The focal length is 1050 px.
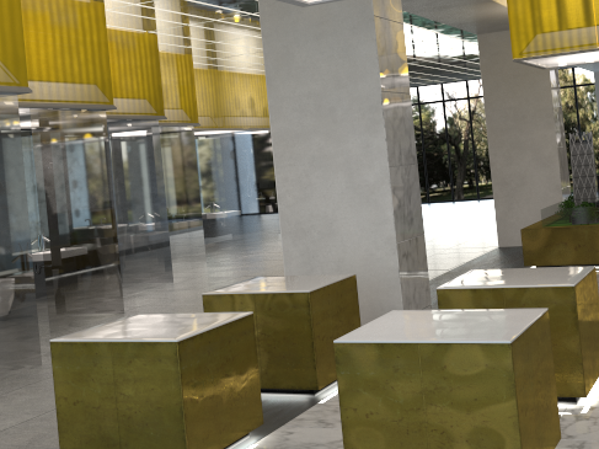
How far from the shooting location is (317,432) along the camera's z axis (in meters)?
10.1

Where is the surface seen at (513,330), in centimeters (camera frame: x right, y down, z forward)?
(151, 76, 810)

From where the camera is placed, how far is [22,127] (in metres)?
23.5

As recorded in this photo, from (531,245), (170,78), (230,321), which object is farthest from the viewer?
(170,78)

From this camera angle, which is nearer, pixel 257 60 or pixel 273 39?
pixel 273 39

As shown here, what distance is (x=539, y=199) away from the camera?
2722 cm

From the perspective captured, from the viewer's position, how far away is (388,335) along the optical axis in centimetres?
822

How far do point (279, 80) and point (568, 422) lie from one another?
647 cm

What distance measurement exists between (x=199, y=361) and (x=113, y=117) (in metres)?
14.2

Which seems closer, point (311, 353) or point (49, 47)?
point (311, 353)

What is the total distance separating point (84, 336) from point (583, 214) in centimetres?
1462

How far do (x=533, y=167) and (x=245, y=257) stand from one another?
819 centimetres

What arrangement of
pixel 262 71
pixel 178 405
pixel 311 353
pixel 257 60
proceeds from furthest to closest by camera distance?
pixel 262 71, pixel 257 60, pixel 311 353, pixel 178 405

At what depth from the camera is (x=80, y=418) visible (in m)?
9.05

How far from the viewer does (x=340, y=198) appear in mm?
14448

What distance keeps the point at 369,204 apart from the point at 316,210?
745 millimetres

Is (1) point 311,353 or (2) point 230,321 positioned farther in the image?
(1) point 311,353

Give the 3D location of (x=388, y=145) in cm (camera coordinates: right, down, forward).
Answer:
(112, -105, 1420)

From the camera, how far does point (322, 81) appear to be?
14.4m

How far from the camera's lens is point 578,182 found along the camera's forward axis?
928 inches

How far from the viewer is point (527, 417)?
7.95 m

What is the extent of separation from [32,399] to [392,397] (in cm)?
581

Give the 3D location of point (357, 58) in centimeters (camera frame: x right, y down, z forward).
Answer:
(74, -222, 1419)
